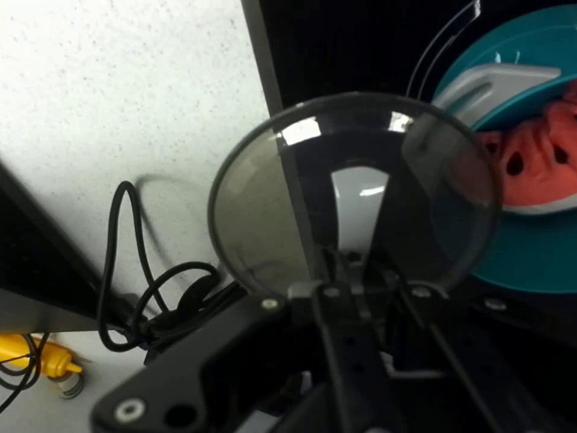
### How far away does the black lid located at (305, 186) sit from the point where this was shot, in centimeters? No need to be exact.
16

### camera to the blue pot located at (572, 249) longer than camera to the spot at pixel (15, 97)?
No

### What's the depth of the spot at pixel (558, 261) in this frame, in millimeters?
232

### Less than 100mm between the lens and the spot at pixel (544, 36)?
No

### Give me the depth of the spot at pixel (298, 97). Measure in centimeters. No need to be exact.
27

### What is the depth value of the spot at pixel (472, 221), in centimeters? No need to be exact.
17

